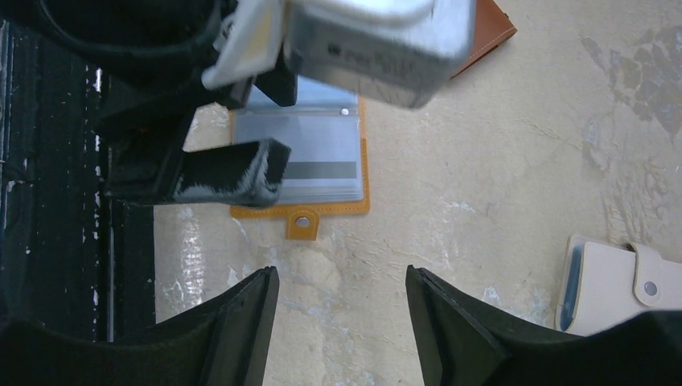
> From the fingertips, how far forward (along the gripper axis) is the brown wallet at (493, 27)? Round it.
0.21 meters
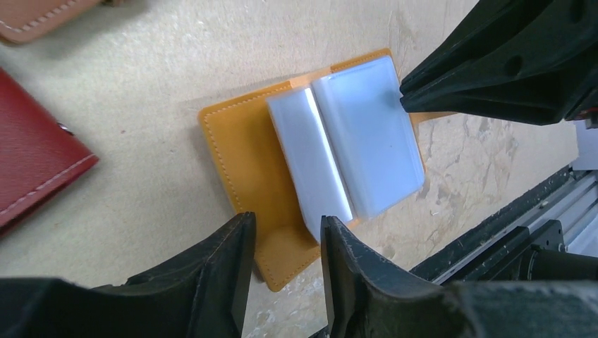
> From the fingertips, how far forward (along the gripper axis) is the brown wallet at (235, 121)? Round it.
0.04 meters
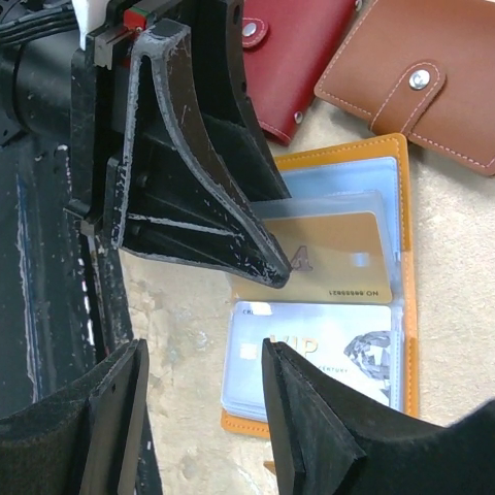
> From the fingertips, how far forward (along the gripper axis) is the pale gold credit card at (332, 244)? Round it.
0.07 meters
